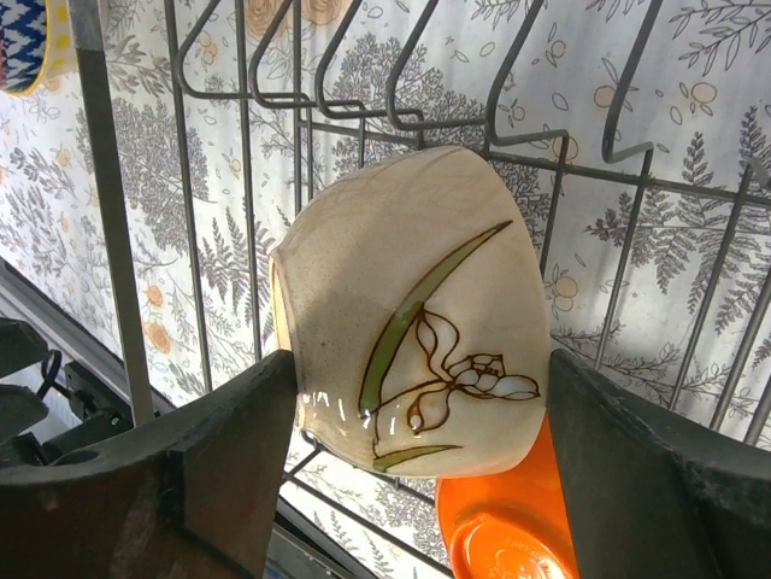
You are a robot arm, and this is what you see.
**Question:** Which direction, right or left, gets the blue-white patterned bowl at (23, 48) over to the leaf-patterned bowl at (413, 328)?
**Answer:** right

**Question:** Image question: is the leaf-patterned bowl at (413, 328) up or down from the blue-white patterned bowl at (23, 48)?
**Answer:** down

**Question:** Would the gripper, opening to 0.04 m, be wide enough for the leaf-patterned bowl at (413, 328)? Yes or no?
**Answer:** No.

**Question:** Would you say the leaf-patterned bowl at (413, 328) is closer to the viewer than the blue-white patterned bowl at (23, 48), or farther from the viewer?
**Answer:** closer

